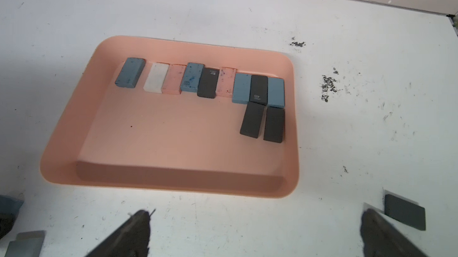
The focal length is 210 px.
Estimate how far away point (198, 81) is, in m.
0.307
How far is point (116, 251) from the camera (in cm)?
7.3
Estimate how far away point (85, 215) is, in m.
0.231
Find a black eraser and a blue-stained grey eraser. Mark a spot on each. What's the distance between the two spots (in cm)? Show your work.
Black eraser: at (275, 114), depth ≈ 29.8 cm
Blue-stained grey eraser: at (132, 68), depth ≈ 30.9 cm
Gap in the image plane ≈ 21.6 cm
Depth gap = 30.9 − 29.8 = 1.1 cm
Straight-line distance = √(gap in the image plane² + depth gap²) = √(21.6² + 1.1²) = 21.6 cm
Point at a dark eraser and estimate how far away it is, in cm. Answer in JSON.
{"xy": [401, 209], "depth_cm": 25.9}
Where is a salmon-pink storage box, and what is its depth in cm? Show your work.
Pixel: (130, 137)
Edges: (168, 189), (177, 42)
Apparent span = √((177 − 168)² + (189 − 42)²) = 147 px
True span ≈ 18.6 cm
Distance = focal length × true span / apparent span = 210 × 18.6 / 147 = 26.6 cm
